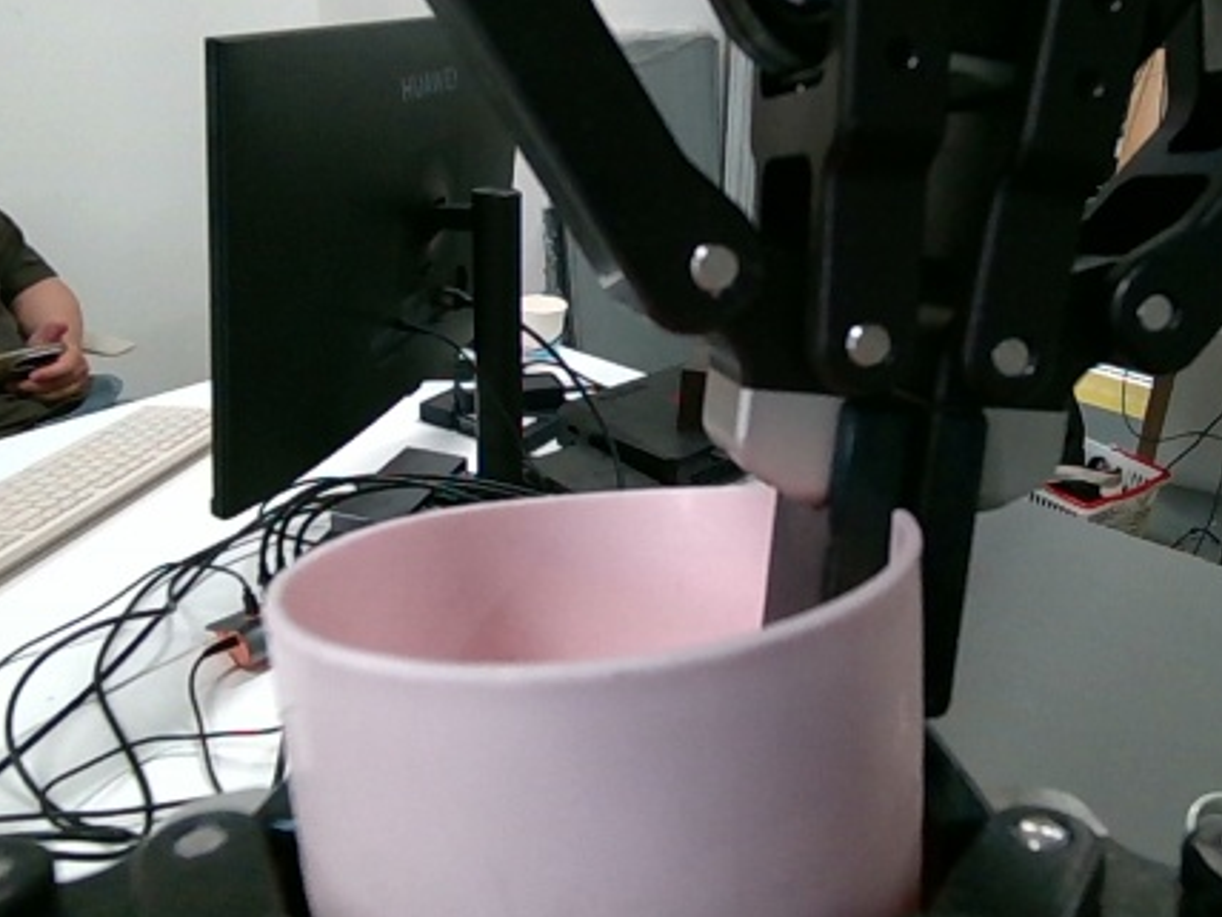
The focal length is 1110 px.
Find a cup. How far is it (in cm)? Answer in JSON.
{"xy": [589, 792], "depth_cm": 8.9}
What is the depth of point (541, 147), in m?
0.117
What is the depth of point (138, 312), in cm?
237.4
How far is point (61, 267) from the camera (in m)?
2.217
